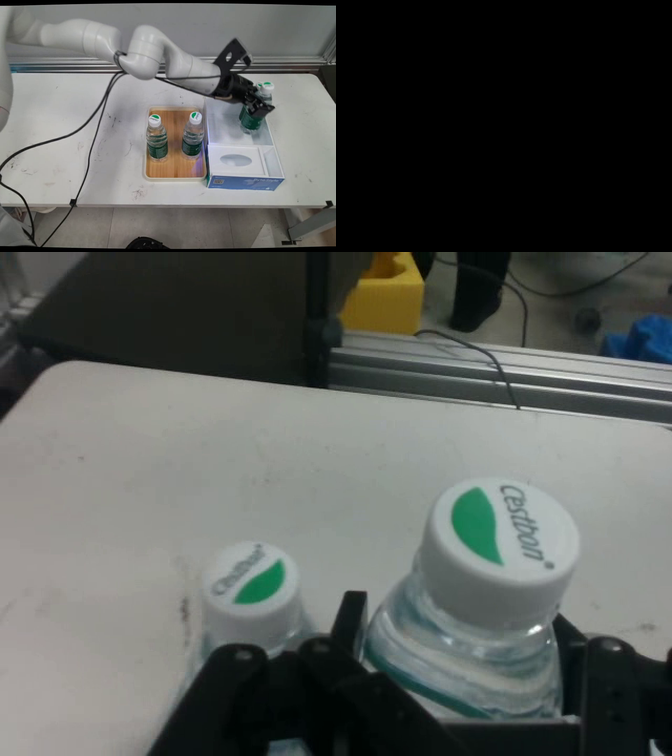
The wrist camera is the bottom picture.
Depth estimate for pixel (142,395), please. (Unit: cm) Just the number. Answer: 57.4
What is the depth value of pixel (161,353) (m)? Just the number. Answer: 0.663
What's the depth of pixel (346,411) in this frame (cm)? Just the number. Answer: 56.6
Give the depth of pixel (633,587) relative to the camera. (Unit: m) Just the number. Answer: 0.438
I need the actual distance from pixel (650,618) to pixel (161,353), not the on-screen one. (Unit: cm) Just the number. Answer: 51.3
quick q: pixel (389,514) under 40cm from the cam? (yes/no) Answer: No.
